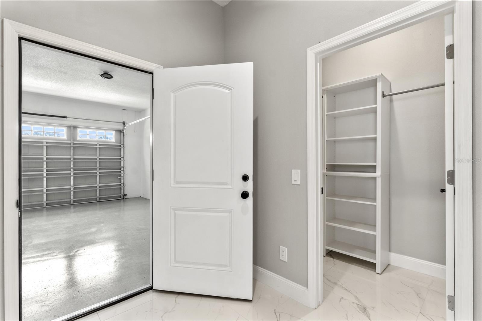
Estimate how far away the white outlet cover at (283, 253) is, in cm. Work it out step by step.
Opposite edges: (283, 246), (283, 261)
True size ≈ 13.1 cm
Apparent size = 261 − 246 = 15 px
Focal length ≈ 230 px
Distance = focal length × true size / apparent size = 230 × 13.1 / 15 = 200.9 cm
